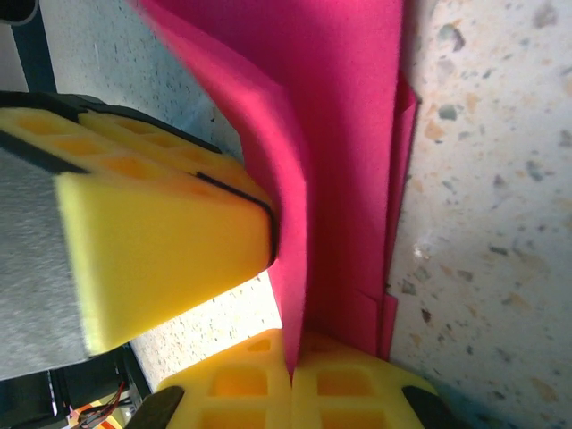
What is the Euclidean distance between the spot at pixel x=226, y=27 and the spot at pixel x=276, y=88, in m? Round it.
About 0.03 meters apart.

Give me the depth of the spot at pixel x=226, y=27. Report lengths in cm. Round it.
Its depth is about 9 centimeters.

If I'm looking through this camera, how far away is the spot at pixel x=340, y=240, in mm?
It's about 73 millimeters away.

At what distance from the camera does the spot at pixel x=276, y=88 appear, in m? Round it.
Looks like 0.07 meters.

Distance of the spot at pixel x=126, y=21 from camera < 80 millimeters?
no

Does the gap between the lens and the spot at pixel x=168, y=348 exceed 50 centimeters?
no

